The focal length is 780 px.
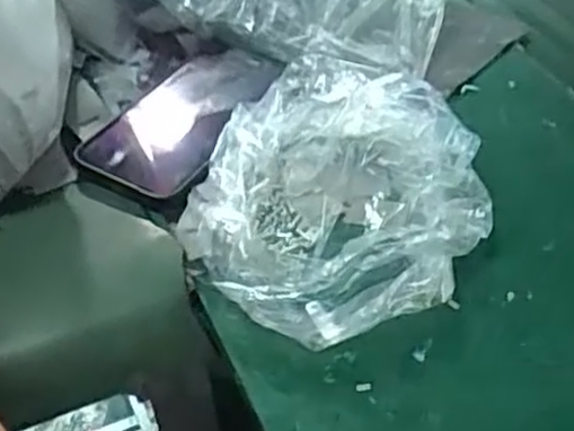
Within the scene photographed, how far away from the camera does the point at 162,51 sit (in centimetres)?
55.9

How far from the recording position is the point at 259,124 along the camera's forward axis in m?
0.45

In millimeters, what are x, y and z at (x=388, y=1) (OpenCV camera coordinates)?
(74, -154, 585)

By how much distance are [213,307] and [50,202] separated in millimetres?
122

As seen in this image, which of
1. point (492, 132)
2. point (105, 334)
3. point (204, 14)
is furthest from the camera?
point (204, 14)

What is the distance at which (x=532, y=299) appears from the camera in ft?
1.33

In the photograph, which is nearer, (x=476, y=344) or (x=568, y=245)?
(x=476, y=344)

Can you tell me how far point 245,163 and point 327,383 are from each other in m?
0.13

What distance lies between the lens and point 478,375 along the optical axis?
0.37m

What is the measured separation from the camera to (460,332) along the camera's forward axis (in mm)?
389

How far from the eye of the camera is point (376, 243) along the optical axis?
391 millimetres

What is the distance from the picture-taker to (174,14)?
21.28 inches

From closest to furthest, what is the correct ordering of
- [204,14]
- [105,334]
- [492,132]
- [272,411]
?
[272,411]
[105,334]
[492,132]
[204,14]

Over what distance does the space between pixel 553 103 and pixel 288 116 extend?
0.594 feet

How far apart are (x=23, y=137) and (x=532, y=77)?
13.14 inches

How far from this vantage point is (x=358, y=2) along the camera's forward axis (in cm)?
60.9

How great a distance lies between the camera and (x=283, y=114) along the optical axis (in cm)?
45.5

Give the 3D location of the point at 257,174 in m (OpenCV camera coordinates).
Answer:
(-0.016, -0.022, 0.433)

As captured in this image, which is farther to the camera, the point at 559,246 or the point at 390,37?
the point at 390,37

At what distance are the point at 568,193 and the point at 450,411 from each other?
0.17 m

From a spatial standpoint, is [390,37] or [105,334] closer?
[105,334]

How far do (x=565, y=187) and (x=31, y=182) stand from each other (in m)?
0.31

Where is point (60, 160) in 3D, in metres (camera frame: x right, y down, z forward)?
(-0.133, -0.031, 0.466)
